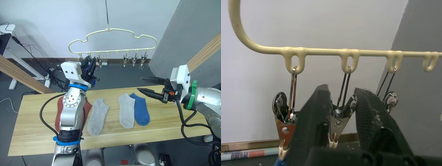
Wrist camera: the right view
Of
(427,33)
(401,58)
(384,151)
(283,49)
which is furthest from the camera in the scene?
(427,33)

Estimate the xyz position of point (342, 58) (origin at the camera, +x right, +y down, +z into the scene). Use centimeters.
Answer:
(1.1, -2.4, 13.4)

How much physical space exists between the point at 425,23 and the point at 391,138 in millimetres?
690

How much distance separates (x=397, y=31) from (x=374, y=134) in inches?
30.20

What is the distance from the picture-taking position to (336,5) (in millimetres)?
548

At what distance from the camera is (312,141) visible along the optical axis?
2.18 inches

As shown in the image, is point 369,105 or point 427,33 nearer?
point 369,105

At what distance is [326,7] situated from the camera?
1.784ft

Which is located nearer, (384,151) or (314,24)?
(384,151)

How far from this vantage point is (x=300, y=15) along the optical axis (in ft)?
1.766

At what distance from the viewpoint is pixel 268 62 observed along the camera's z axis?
0.609 meters

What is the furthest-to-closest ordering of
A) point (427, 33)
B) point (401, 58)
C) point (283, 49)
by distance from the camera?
point (427, 33) → point (401, 58) → point (283, 49)

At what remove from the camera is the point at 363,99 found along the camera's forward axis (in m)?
0.084

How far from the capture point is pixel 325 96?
80mm

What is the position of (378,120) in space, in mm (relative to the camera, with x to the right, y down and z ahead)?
(23, 19, 67)

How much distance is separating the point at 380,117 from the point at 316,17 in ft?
1.873

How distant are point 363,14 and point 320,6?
7.79 inches

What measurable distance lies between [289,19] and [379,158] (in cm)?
58.9

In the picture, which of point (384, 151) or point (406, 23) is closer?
point (384, 151)

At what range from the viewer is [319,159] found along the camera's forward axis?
0.146ft

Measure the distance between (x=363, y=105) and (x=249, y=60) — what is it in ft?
2.116

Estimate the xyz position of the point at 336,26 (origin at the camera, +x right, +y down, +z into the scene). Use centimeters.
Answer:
(2.3, -24.7, 59.2)

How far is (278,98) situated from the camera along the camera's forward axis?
0.577 ft
